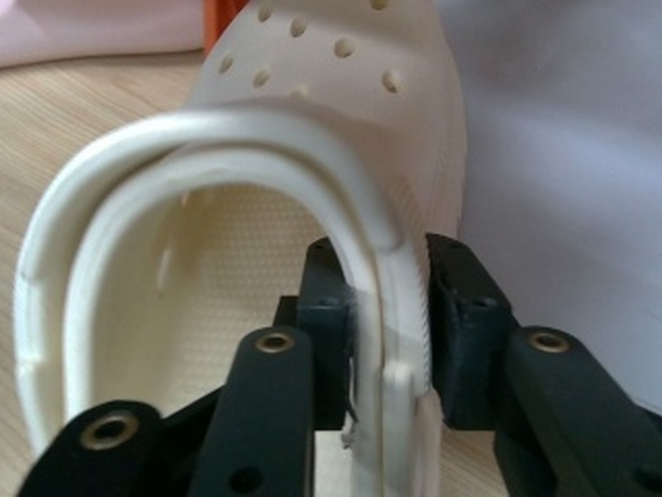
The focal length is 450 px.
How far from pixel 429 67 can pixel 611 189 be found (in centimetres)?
8.8

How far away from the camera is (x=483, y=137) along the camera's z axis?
0.619 feet

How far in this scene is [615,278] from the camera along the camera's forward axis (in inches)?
5.98

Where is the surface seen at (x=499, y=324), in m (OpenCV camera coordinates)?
(0.028, 0.013, 0.075)

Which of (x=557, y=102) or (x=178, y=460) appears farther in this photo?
(x=557, y=102)

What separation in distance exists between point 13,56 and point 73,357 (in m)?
0.274

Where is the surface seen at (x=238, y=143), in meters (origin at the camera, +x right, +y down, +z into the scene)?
(-0.017, -0.019, 0.083)

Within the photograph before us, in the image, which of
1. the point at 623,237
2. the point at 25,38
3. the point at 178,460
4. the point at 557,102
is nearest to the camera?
the point at 178,460

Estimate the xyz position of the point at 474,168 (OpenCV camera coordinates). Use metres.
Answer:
(0.059, -0.033, 0.183)

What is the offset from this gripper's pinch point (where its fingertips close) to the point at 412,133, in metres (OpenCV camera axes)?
(0.011, -0.040, 0.019)

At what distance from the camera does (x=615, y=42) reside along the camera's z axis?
0.633 ft

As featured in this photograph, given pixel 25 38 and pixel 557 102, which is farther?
pixel 25 38

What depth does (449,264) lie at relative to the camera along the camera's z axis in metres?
0.089

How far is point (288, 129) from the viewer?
80 mm

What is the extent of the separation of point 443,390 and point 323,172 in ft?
0.148

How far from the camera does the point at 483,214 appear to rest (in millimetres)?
174

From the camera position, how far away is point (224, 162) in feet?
0.275

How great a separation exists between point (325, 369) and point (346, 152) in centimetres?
3.8

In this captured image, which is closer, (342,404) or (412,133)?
(342,404)

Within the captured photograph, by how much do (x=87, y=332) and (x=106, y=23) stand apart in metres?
0.225

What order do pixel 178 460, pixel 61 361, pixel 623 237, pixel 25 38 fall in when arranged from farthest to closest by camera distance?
pixel 25 38 > pixel 623 237 > pixel 61 361 > pixel 178 460

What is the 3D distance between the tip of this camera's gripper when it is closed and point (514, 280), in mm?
73

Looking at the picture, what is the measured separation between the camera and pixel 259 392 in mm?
63

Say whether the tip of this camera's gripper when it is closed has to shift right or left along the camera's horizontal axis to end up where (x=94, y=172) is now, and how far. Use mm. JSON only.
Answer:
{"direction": "left", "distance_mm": 59}

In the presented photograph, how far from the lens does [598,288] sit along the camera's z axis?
152mm

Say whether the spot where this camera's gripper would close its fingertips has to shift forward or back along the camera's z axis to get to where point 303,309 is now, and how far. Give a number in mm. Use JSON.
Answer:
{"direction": "back", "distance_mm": 34}
